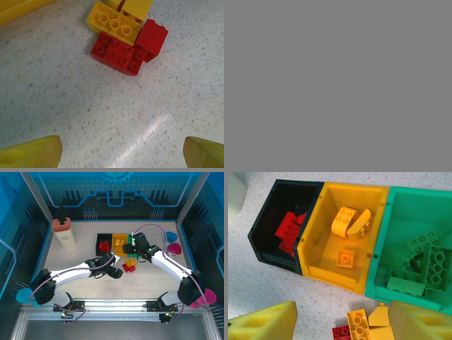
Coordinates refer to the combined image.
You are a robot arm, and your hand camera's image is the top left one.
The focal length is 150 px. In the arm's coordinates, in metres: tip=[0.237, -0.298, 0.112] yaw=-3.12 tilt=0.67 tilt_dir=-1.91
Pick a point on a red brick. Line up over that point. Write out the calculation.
Red brick: at (117, 53)
Where the gripper would land: (102, 128)
Offset right in the image: about 0.014 m
Offset up in the image: about 0.092 m
Image right, in the arm's axes = (cos(yaw), sin(yaw)) = (cos(-3.12), sin(-3.12)) = (-1.000, -0.022)
Image up, in the arm's axes = (-sin(yaw), cos(yaw)) = (0.022, -1.000)
Move = offset right * image right + offset up * image up = 0.014 * (-1.000, -0.022) + 0.092 * (0.022, -1.000) = (-0.012, -0.092) m
Goal = tip + move = (0.237, -0.298) + (-0.012, -0.092) = (0.225, -0.390) m
Length of the move = sqrt((-0.012)^2 + (-0.092)^2) = 0.093 m
Already lined up (within 0.02 m)? 0.093 >= 0.02, so no
